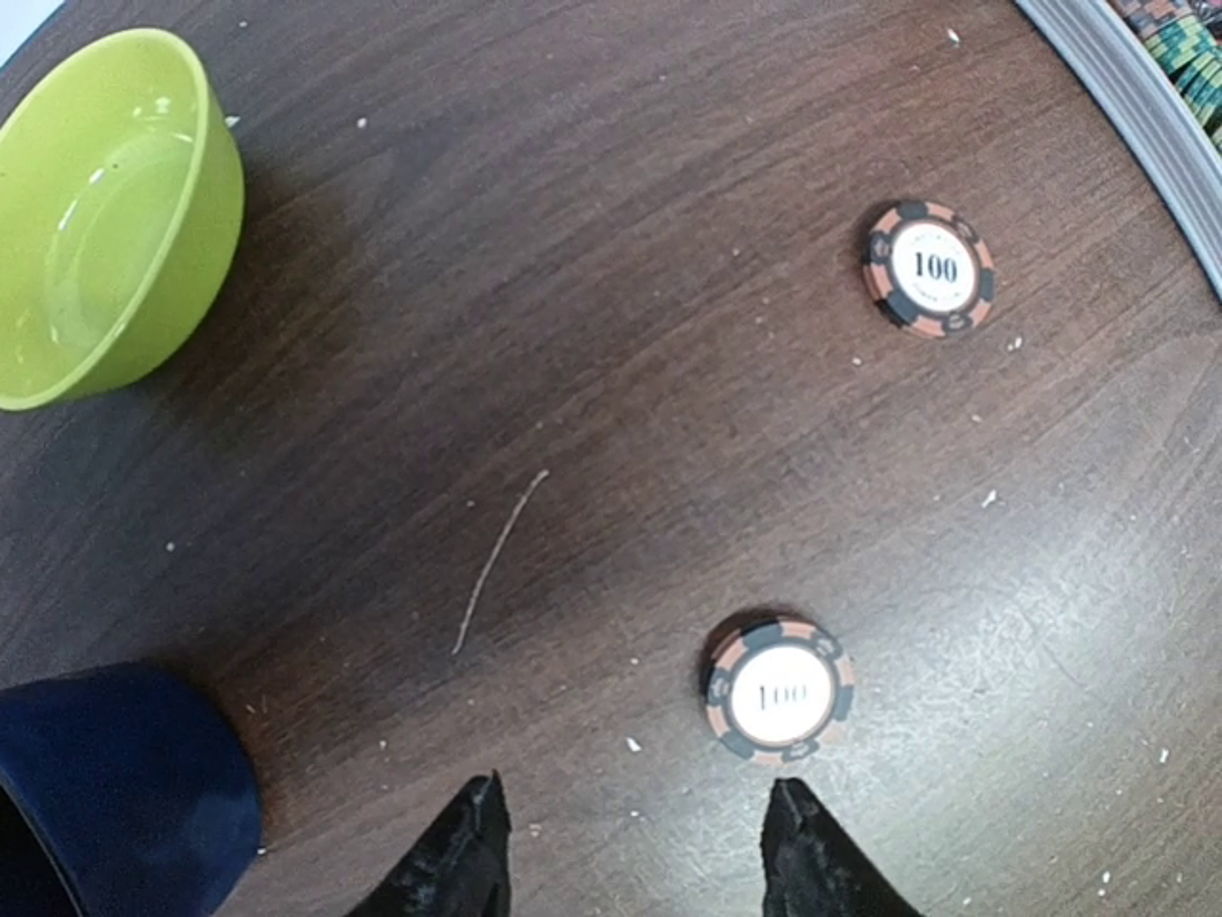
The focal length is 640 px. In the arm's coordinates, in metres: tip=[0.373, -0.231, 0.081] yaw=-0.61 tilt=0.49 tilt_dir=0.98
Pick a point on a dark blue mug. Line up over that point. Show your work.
Dark blue mug: pixel (128, 793)
Going straight down, the gripper lands at: (637, 694)
Error right in the image: about -0.119 m
Error up in the image: about -0.021 m
Image right, in the arm's axes = (cos(yaw), sin(yaw)) = (cos(-0.61), sin(-0.61)) = (0.820, -0.573)
Image up, in the arm's axes = (-sin(yaw), cos(yaw)) = (0.573, 0.820)
Move = error right * image right + error up * image up = -0.119 * (0.820, -0.573) + (-0.021) * (0.573, 0.820) = (-0.110, 0.051) m
Goal = tip + move = (0.373, -0.231) + (-0.110, 0.051) = (0.263, -0.180) m
Length of the move = sqrt((-0.110)^2 + 0.051^2) = 0.121 m
Already lined up (within 0.02 m)? 0.121 >= 0.02, so no
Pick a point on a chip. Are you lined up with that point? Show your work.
Chip: pixel (778, 677)
Going straight down, the gripper lands at: (637, 694)
Error right in the image: about 0.036 m
Error up in the image: about 0.006 m
Image right, in the arm's axes = (cos(yaw), sin(yaw)) = (cos(-0.61), sin(-0.61)) = (0.820, -0.573)
Image up, in the arm's axes = (-sin(yaw), cos(yaw)) = (0.573, 0.820)
Move = error right * image right + error up * image up = 0.036 * (0.820, -0.573) + 0.006 * (0.573, 0.820) = (0.033, -0.016) m
Goal = tip + move = (0.373, -0.231) + (0.033, -0.016) = (0.406, -0.247) m
Length of the move = sqrt(0.033^2 + (-0.016)^2) = 0.037 m
Lined up (within 0.02 m)? 0.037 >= 0.02, so no
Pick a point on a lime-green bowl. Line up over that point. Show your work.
Lime-green bowl: pixel (121, 167)
Going straight down, the gripper lands at: (637, 694)
Error right in the image: about -0.174 m
Error up in the image: about 0.159 m
Image right, in the arm's axes = (cos(yaw), sin(yaw)) = (cos(-0.61), sin(-0.61)) = (0.820, -0.573)
Image up, in the arm's axes = (-sin(yaw), cos(yaw)) = (0.573, 0.820)
Move = error right * image right + error up * image up = -0.174 * (0.820, -0.573) + 0.159 * (0.573, 0.820) = (-0.052, 0.230) m
Goal = tip + move = (0.373, -0.231) + (-0.052, 0.230) = (0.321, -0.001) m
Length of the move = sqrt((-0.052)^2 + 0.230^2) = 0.236 m
Already lined up (within 0.02 m)? 0.236 >= 0.02, so no
